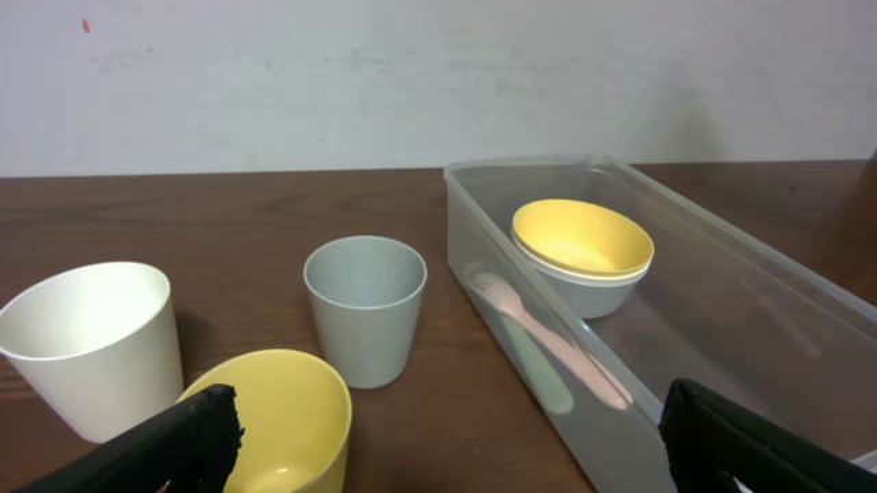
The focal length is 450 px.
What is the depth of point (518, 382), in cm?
32.3
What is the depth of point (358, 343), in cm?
27.4
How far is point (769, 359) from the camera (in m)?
0.32
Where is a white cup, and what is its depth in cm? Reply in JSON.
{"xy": [119, 315], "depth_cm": 27.6}
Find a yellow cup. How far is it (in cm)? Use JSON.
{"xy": [293, 406], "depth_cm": 23.2}
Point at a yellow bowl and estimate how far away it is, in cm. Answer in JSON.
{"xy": [577, 234], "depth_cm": 42.5}
